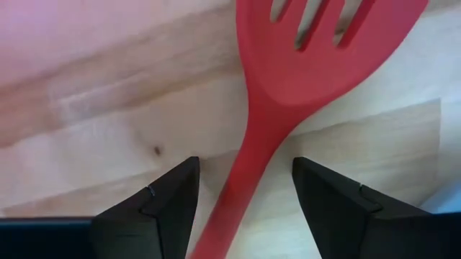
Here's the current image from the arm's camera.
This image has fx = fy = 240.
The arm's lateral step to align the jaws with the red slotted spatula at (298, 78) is 1.7 cm to the right.
